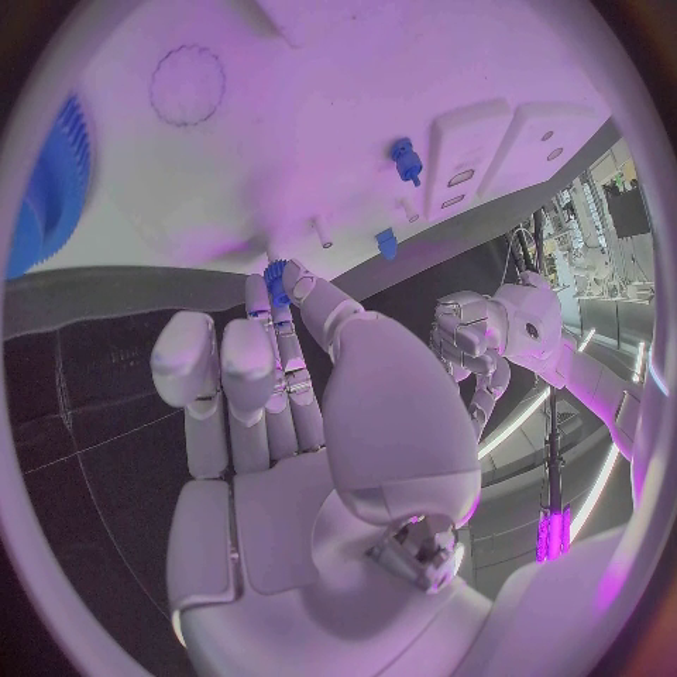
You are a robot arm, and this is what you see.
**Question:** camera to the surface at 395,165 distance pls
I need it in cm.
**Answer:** 9.9 centimetres.

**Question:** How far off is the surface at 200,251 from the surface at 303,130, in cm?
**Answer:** Around 8.7 centimetres.

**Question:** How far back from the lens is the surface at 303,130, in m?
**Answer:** Estimated at 0.062 metres.

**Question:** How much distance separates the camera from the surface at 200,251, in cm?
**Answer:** The camera is 10.2 centimetres from the surface at 200,251.

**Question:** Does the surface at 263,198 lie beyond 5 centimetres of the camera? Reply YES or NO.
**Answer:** YES

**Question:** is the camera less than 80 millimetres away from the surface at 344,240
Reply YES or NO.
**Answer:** NO

